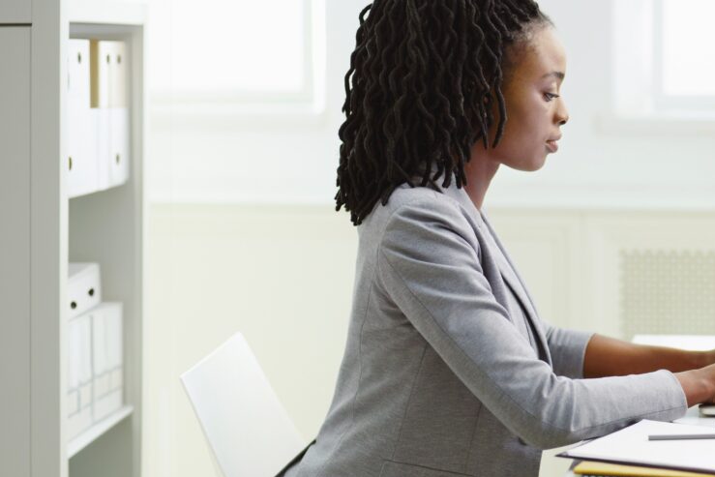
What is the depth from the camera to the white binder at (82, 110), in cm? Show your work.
Edge pixels: (83, 39), (82, 195)
True size parallel to the image plane: about 24.9 cm
Size in the image = sqrt((83 - 82)^2 + (195 - 39)^2) = 156 px
Focal length: about 2290 px
Depth = focal length * true size / size in the image = 2290 * 24.9 / 156 = 365.5 cm
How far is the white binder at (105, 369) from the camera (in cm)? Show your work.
Edge pixels: (106, 302), (106, 417)
True size parallel to the image plane: about 19.1 cm
Size in the image = 417 - 302 = 115 px
Depth = focal length * true size / size in the image = 2290 * 19.1 / 115 = 380.3 cm
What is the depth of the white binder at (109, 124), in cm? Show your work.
Edge pixels: (107, 41), (112, 187)
True size parallel to the image plane: about 24.2 cm
Size in the image = sqrt((112 - 107)^2 + (187 - 41)^2) = 146 px
Depth = focal length * true size / size in the image = 2290 * 24.2 / 146 = 379.6 cm
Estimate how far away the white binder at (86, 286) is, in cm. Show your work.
Edge pixels: (76, 262), (76, 316)
True size parallel to the image plane: about 8.9 cm
Size in the image = 316 - 262 = 54 px
Depth = focal length * true size / size in the image = 2290 * 8.9 / 54 = 377.4 cm
